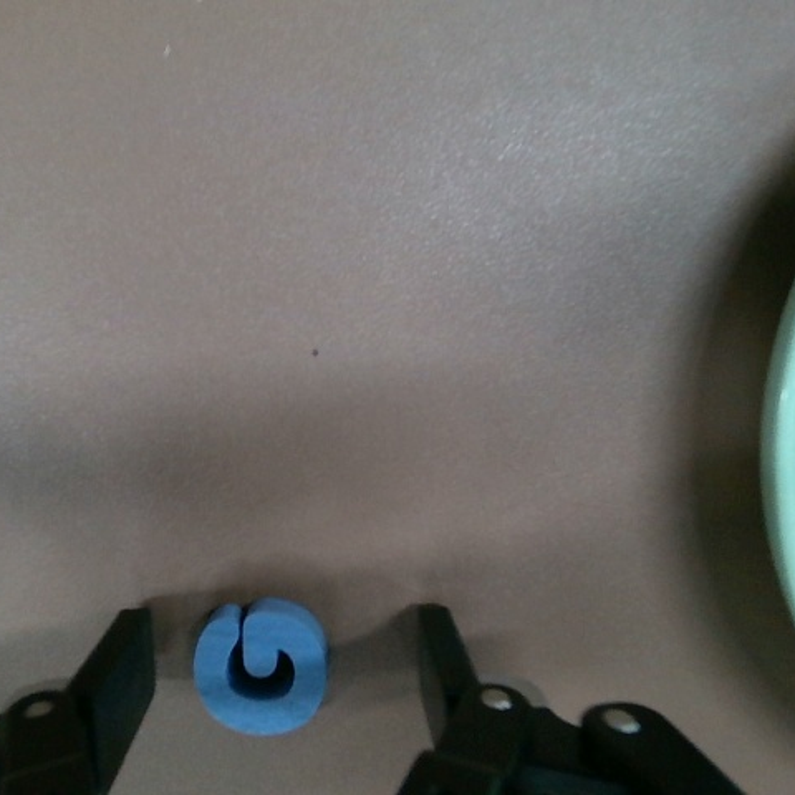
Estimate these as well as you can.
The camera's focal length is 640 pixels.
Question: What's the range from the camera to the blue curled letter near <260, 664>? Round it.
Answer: Estimated at 0.15 metres.

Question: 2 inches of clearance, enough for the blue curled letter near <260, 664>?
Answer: Yep

